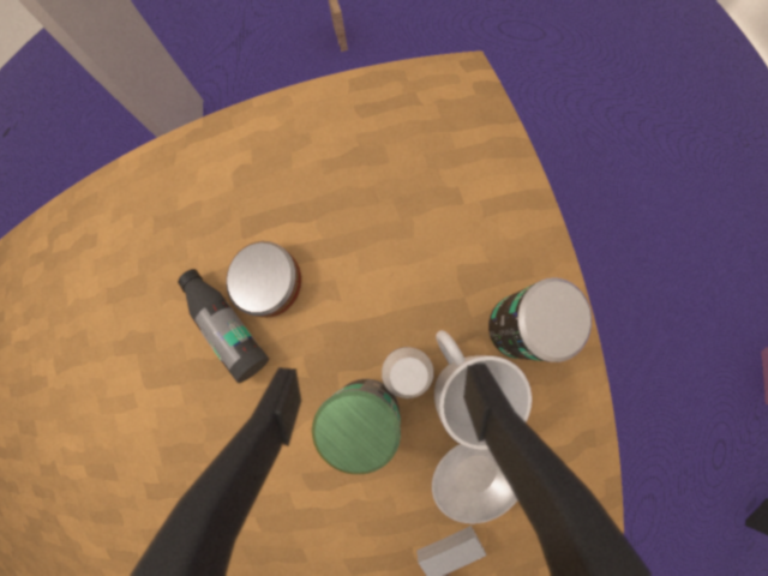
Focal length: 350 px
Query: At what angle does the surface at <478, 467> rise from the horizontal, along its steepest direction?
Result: 0 degrees
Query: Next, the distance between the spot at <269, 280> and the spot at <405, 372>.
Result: 0.186 m
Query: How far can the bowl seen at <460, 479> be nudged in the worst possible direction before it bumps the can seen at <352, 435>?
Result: 0.058 m
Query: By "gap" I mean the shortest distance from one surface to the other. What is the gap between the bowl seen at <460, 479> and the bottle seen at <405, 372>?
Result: 0.077 m
